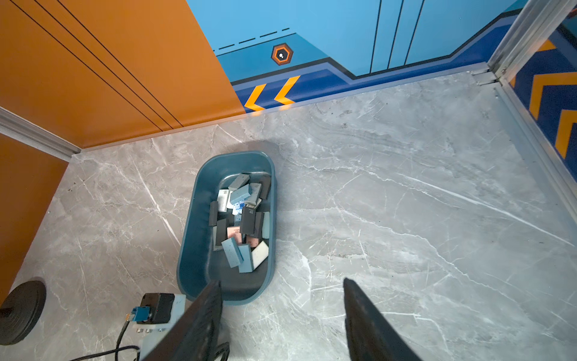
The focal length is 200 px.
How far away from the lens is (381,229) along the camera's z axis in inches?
13.63

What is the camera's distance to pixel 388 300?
305 mm

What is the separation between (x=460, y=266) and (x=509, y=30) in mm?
440

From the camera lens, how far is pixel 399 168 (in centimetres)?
38.0

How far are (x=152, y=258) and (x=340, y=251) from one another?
38.7cm

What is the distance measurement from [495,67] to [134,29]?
741mm

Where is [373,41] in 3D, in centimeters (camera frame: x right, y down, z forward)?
(18.5, -25.5, 40.9)

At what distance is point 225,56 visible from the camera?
427 mm

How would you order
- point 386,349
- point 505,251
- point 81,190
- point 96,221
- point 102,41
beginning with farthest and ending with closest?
point 81,190 > point 96,221 > point 102,41 > point 505,251 > point 386,349

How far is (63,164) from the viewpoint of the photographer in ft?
2.09

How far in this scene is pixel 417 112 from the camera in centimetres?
41.6

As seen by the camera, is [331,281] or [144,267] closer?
[331,281]

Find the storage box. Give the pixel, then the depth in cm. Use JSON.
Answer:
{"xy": [193, 234], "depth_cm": 37.4}

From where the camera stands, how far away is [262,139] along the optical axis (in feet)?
1.59

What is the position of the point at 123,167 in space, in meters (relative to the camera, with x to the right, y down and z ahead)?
(-0.443, -0.022, 0.564)

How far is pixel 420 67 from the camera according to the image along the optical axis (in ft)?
1.51

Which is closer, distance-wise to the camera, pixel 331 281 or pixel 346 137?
pixel 331 281

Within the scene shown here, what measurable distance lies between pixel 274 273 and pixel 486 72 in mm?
583
